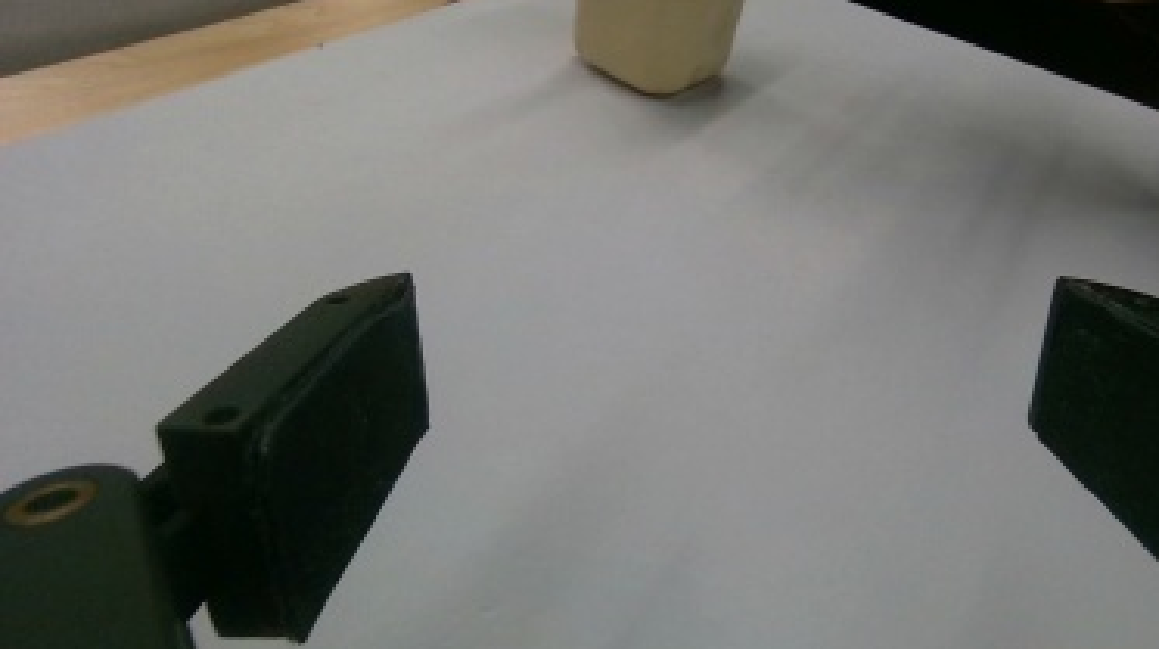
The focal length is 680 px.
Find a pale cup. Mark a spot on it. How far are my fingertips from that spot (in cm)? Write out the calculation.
Where the fingertips would meet: at (719, 310), depth ≈ 11.2 cm
Pale cup: at (660, 4), depth ≈ 37.1 cm
Forward = object depth - fingertip depth = 37.1 - 11.2 = 25.9 cm
Right of the fingertips ≈ -0.9 cm
Down from the fingertips ≈ -16.4 cm
Total distance = sqrt(forward^2 + right^2 + down^2) = sqrt(25.9^2 + (-0.9)^2 + (-16.4)^2) = 30.7 cm
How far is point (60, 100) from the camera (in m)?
0.351
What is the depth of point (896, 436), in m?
0.255
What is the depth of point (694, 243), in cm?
32.0
